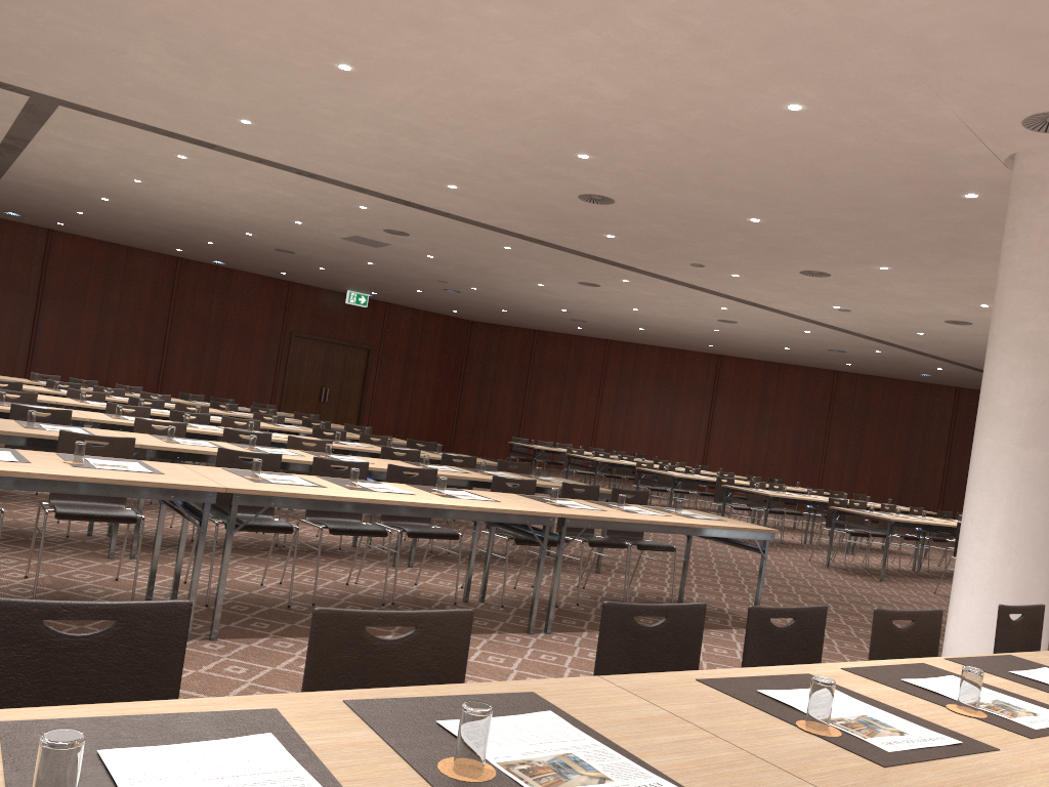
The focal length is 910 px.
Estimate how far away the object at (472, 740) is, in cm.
156.1
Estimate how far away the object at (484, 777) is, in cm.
156.7
